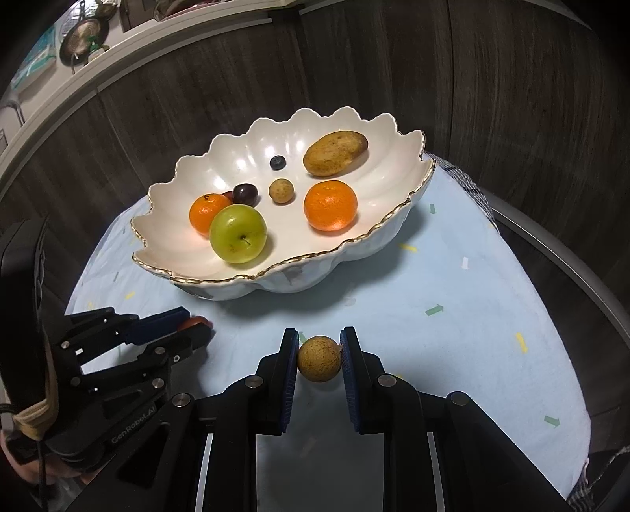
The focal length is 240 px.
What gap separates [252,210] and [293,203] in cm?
7.2

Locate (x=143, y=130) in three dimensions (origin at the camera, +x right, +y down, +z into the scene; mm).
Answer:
(-354, -282, 330)

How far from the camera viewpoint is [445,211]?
0.205m

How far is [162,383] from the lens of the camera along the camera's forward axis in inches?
3.92

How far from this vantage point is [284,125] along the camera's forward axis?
288mm

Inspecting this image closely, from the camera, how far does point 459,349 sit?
13.0cm

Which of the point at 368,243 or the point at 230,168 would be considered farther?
the point at 230,168

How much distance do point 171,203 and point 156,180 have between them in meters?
0.291

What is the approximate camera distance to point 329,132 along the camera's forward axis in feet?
0.897

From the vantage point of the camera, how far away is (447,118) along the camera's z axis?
0.271 meters

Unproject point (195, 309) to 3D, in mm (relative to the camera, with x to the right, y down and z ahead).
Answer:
(-108, 33, 189)

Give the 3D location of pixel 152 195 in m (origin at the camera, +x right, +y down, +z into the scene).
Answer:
(-0.181, -0.082, 0.208)

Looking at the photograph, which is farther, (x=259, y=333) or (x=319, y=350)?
(x=259, y=333)

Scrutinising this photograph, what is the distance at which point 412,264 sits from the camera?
17.9cm

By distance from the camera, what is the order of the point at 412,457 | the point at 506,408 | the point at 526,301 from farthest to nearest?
the point at 526,301
the point at 506,408
the point at 412,457

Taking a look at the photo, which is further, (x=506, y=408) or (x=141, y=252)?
(x=141, y=252)

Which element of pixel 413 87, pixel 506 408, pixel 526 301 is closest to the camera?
pixel 506 408

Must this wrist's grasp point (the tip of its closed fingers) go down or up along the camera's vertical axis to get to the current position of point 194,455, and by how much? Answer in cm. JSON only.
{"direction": "down", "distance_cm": 1.7}

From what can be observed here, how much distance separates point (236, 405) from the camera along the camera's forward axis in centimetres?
6.2

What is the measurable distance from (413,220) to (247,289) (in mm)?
157

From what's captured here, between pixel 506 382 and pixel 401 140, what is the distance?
0.227 meters

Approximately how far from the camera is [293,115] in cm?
28.2

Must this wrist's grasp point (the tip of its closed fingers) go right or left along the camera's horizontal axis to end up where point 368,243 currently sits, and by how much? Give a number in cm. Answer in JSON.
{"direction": "right", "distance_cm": 2.7}

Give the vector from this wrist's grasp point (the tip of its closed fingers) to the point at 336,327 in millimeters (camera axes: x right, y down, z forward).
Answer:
(10, 2, 30)

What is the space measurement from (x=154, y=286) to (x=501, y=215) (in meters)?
0.472

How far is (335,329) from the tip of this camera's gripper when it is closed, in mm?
31
